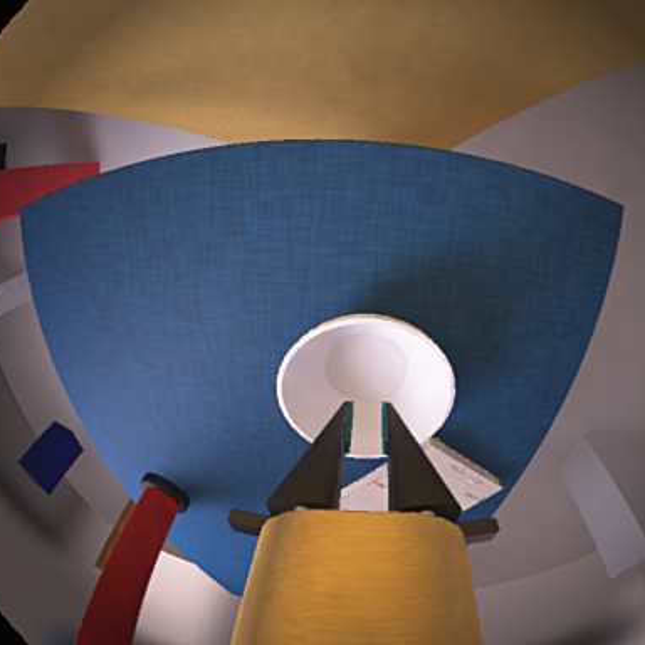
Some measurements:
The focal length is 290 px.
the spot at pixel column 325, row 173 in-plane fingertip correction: 0.03 m to the left and 0.12 m up
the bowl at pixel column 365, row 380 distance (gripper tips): 0.09 m
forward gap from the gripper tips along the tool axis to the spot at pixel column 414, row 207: 0.08 m
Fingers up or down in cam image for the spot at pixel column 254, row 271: up
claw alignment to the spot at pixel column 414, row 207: 0.03 m to the right and 0.09 m up
